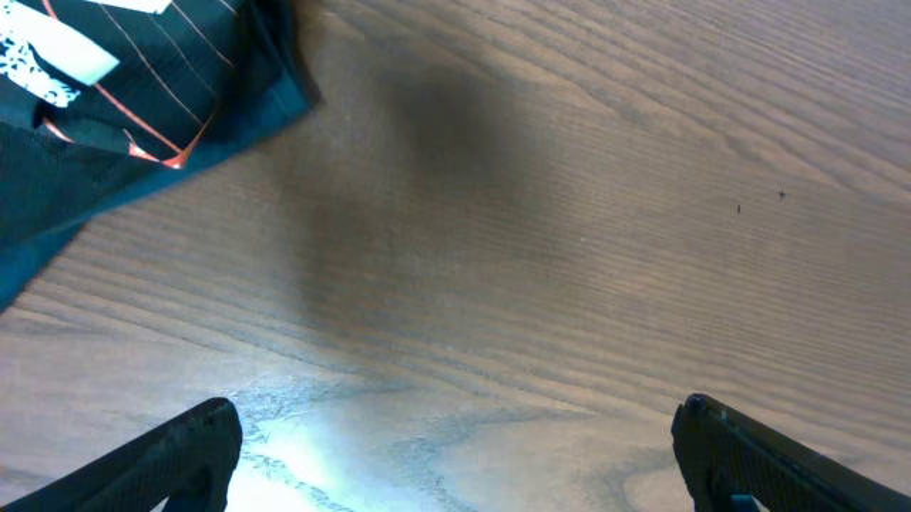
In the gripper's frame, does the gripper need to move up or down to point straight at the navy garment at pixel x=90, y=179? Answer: You'd move up.
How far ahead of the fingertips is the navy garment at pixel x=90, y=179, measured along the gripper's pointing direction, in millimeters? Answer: It's 89 mm.
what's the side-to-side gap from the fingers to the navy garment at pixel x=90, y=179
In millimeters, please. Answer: Roughly 132 mm left.
